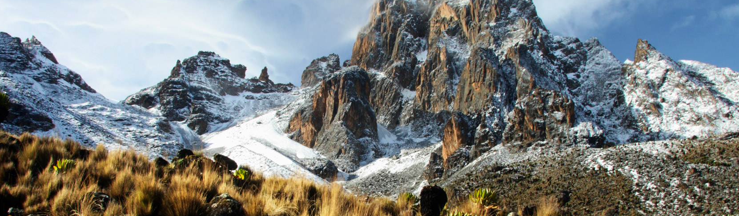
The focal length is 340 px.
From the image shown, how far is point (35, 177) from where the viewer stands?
5.95 meters

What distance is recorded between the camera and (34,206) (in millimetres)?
4431

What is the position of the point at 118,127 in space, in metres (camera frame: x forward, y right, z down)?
(66.77, -47.34, 3.58)

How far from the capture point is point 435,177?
59.8m

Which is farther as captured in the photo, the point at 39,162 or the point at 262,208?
the point at 39,162

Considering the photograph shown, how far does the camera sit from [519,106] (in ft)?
221

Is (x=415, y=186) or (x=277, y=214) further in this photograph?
(x=415, y=186)

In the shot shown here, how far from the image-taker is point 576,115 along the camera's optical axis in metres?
63.9

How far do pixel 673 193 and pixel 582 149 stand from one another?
1511 cm

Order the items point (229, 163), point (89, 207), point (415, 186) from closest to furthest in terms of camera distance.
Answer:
1. point (89, 207)
2. point (229, 163)
3. point (415, 186)

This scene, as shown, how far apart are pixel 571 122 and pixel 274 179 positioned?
6517 centimetres

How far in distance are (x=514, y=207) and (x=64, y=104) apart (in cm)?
9574

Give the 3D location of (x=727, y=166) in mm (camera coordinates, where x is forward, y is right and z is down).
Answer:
(24189, 26129, 4266)

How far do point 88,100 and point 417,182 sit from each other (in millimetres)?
77629

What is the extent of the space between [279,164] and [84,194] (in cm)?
7050

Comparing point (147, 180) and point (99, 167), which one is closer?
point (147, 180)

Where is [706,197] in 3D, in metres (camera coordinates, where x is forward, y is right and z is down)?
(22.15, 22.48, 5.94)

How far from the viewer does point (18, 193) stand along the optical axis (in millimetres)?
4814

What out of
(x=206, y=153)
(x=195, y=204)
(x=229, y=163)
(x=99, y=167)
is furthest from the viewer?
(x=206, y=153)

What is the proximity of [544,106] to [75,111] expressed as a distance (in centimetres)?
9144

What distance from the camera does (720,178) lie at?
23246 mm

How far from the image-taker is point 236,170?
8.28 m

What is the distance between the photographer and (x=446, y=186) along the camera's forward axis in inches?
1806
